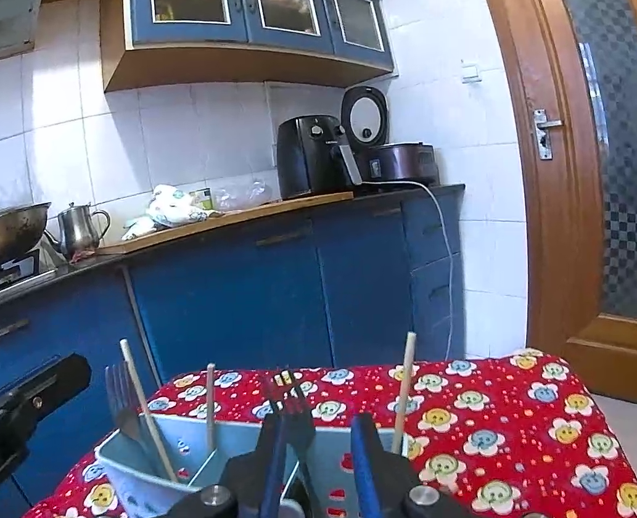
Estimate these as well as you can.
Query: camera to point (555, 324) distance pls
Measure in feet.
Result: around 3.9 feet
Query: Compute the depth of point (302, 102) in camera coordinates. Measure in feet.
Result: around 5.0 feet
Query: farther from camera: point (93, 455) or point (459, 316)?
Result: point (459, 316)
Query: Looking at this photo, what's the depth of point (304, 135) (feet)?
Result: around 3.9 feet
